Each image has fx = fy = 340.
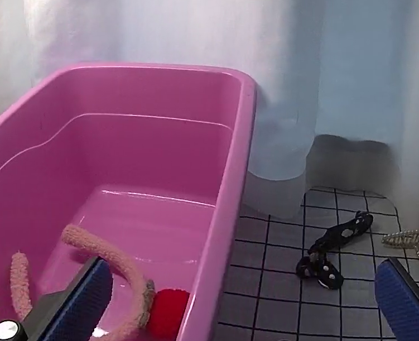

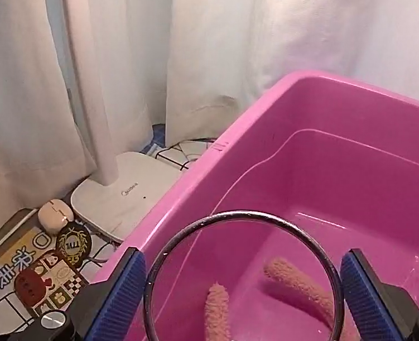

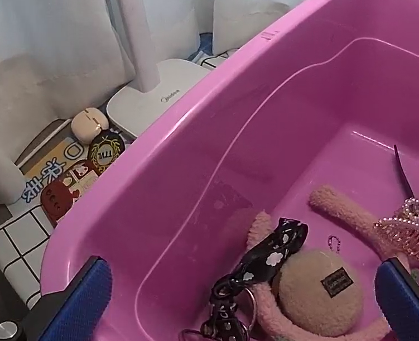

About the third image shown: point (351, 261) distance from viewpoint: 0.289 meters
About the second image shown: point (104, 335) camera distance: 0.081 meters
